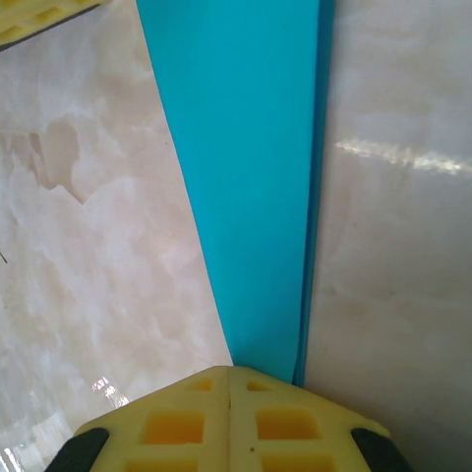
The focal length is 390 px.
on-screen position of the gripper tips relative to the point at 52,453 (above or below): above
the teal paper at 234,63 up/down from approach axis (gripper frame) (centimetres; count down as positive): -7.1
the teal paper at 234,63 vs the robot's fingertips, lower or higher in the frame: higher
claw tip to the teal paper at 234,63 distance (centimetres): 7.2
